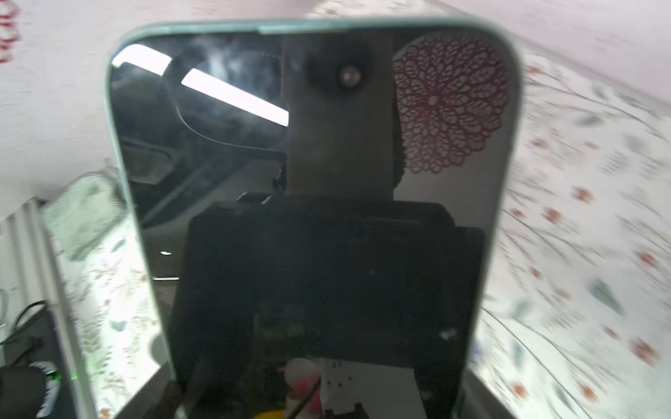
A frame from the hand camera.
Prompt: Based on this photo, what's the distance between pixel (548,261) and pixel (580,225)? [centimetres] Leave out the unit.
Response: 5.2

Prompt: Along the viewing direction, how far away is pixel (583,164)? [centimetres] Leave out the unit.
Response: 36.4

Prompt: Length of the straight line joining pixel (353,5) and pixel (510,262)? [centimetres] Leave out the unit.
Response: 47.3

Prompt: How far is pixel (580,225) from me, looking through this camera? [centimetres] Leave out the unit.
Response: 34.0

Prompt: What distance separates pixel (510,262) from the camera? [centimetres] Leave out the unit.
Response: 33.7

Prompt: At what distance from the camera does pixel (353,5) appear? [centimetres] Leave out the unit.
Response: 53.7

Prompt: Please report the distance between the lens and pixel (636,28). [centimetres] Leave out the unit.
Response: 37.4

Prompt: Find the depth of pixel (548,261). [centimetres] Leave out the unit.
Response: 33.2

